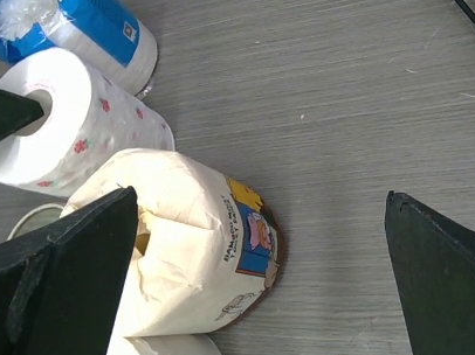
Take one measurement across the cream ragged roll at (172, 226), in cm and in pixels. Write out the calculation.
Real size ≈ 13.5 cm
Edge pixels: (139, 150), (217, 328)
Apparent size = √((217 − 139)² + (328 − 150)²) = 194 px
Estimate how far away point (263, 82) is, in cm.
41.2
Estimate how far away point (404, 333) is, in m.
0.31
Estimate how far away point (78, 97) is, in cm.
32.5
